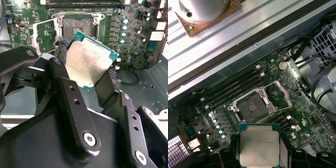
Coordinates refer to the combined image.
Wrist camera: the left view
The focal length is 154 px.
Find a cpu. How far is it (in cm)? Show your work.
Position in the image: (91, 63)
Endpoints: (67, 50), (104, 73)
Apparent span = √((104 − 67)² + (73 − 50)²) = 44 px
Real span ≈ 4.2 cm
Distance from the camera = focal length × real span / apparent span = 154 × 4.2 / 44 = 14.7 cm
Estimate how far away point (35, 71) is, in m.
0.10
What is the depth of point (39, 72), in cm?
10.2
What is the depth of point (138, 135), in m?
0.08
